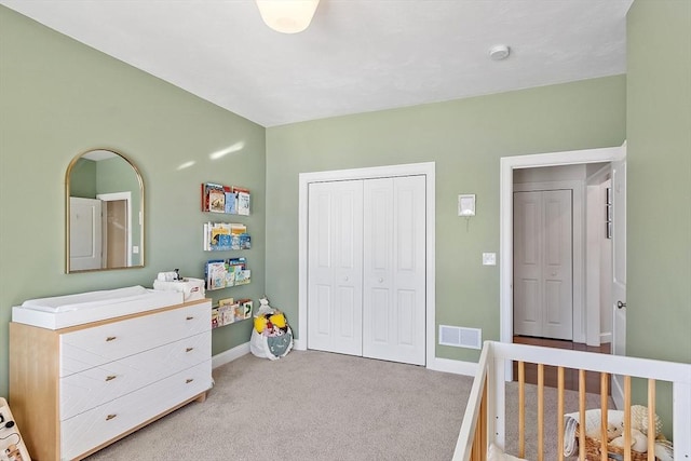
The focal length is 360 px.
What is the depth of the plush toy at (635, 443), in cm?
158.9
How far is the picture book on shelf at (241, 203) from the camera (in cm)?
368.8
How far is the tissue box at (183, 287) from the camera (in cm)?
266.8
